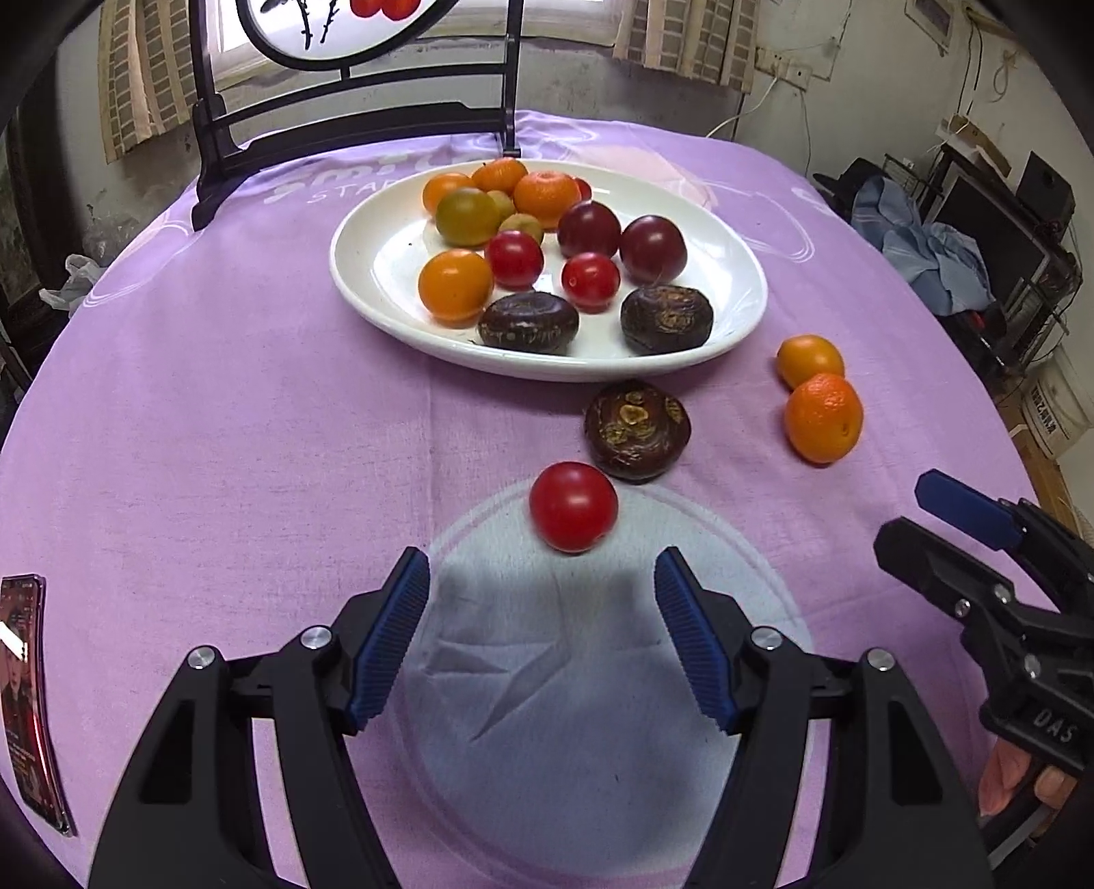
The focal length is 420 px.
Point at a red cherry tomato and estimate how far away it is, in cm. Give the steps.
Location: (571, 501)
Endpoints: (540, 474), (603, 536)
Span in the image = sqrt((603 - 540)^2 + (536 - 474)^2) = 88 px
True span ≈ 3.0 cm
Depth = focal length * true span / span in the image = 420 * 3.0 / 88 = 14.3 cm
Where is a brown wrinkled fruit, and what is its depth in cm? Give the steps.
Location: (636, 427)
Endpoints: (588, 407), (678, 456)
Span in the image = sqrt((678 - 588)^2 + (456 - 407)^2) = 102 px
True span ≈ 4.0 cm
Depth = focal length * true span / span in the image = 420 * 4.0 / 102 = 16.5 cm
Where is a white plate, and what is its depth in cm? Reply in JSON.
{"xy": [381, 245], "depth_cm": 23.1}
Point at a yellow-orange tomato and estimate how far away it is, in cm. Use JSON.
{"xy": [457, 279], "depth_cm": 17.7}
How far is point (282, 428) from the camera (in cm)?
16.5
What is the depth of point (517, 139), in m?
0.386
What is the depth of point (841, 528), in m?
0.161
